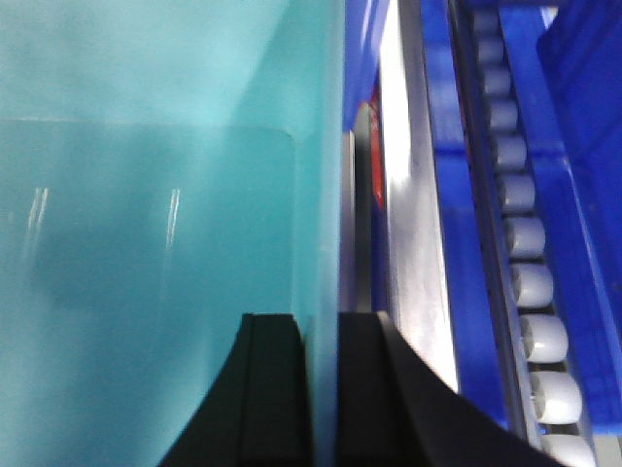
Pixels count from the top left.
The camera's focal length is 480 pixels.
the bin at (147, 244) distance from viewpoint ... 222 millimetres.
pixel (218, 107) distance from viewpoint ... 249 millimetres.
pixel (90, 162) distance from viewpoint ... 234 millimetres.
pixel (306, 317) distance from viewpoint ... 109 millimetres.
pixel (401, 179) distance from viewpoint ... 333 millimetres.
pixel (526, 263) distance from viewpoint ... 336 millimetres.
